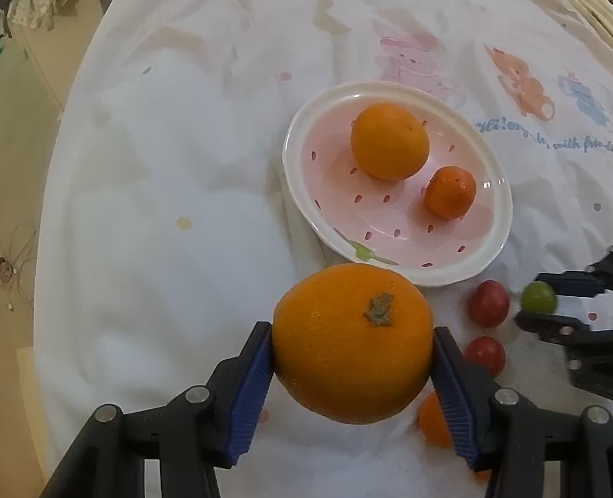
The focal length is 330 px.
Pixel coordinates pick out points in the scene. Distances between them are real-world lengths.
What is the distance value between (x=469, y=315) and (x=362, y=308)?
0.162 meters

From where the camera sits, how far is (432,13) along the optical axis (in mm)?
365

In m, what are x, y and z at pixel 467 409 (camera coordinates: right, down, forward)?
(0.039, 0.040, 0.068)

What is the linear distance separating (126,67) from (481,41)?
0.448 metres

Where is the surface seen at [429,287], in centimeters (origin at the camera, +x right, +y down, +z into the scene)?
(8.9, 2.9, 22.7)

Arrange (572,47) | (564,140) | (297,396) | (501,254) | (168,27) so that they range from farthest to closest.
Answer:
(572,47) → (564,140) → (168,27) → (501,254) → (297,396)

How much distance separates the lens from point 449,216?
24.1 cm

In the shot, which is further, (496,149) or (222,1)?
(222,1)

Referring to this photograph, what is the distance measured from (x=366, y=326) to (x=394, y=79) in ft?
0.993

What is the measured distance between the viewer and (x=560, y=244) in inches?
9.44

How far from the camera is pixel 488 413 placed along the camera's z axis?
0.213 feet

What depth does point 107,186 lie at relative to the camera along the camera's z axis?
0.703 feet

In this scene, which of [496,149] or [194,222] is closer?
[194,222]

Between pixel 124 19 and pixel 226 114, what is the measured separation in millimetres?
192

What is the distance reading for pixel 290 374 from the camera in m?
0.100

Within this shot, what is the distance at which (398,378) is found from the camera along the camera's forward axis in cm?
9.1

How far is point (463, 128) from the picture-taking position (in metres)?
0.275

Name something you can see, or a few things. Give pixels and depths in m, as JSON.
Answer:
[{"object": "white cloth", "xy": [162, 204], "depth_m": 0.206}]
